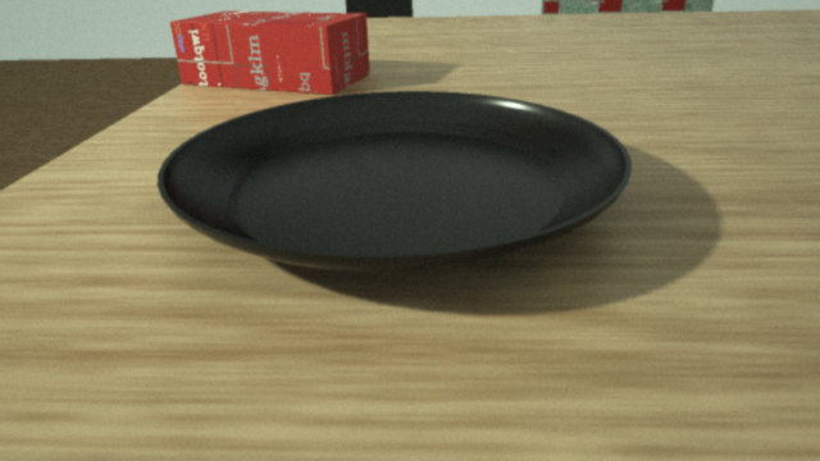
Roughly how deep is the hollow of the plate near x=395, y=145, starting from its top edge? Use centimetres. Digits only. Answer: 1.8
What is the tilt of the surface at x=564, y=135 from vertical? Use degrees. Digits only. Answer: 51
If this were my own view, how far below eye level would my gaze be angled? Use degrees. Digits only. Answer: 27
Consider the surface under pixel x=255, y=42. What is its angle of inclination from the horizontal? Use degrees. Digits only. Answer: 90
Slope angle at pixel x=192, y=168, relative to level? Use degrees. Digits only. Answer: 40
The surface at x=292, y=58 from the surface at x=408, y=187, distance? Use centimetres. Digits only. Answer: 22.7
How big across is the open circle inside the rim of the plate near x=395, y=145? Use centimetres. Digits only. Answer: 19.8
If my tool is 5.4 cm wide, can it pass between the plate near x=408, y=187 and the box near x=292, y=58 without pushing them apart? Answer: Yes
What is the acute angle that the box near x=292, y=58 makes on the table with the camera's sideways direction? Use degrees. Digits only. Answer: 20
